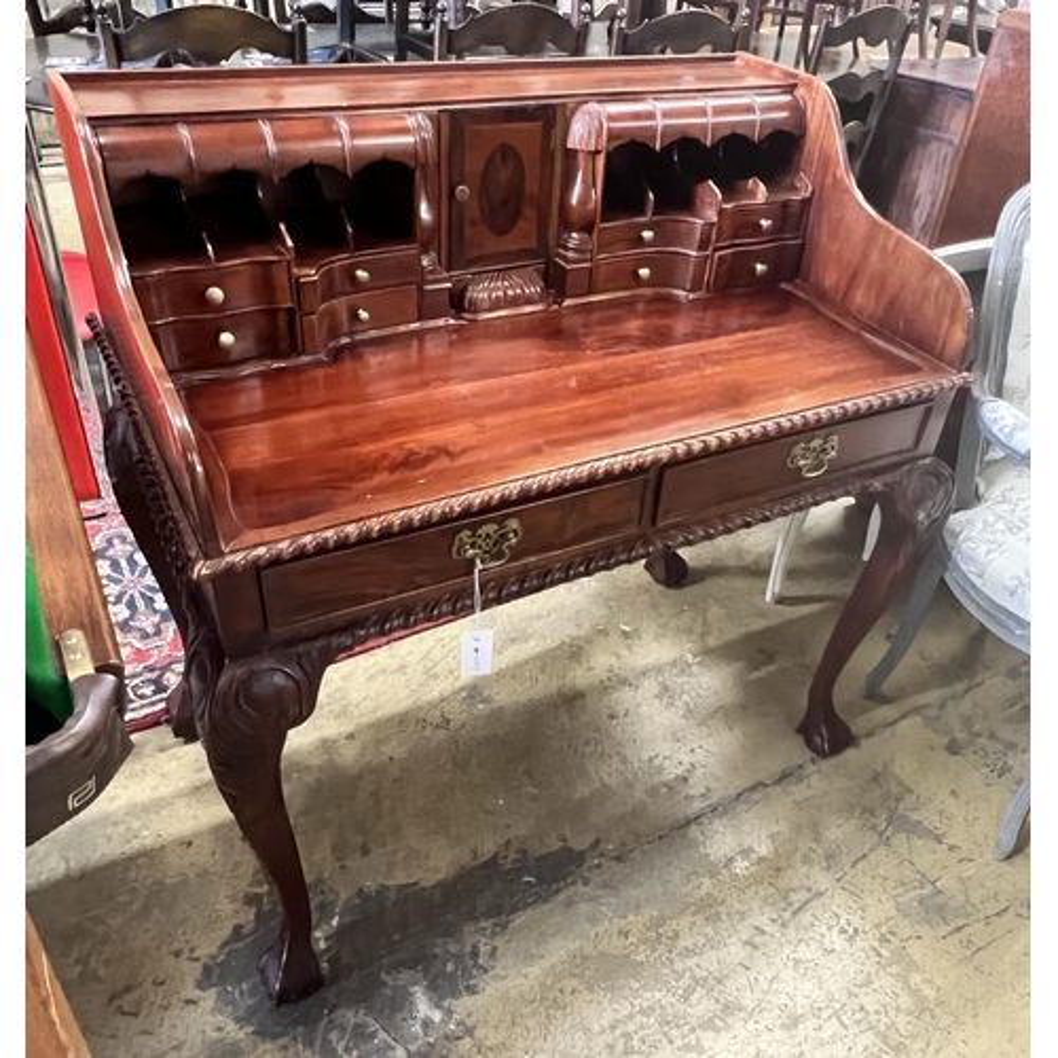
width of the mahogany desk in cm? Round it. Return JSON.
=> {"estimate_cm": 115}
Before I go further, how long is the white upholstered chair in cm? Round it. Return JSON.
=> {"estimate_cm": 96}
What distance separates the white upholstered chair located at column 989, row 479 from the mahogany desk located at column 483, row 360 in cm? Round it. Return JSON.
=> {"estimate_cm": 86}
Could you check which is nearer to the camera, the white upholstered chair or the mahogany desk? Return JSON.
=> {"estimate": "mahogany desk"}
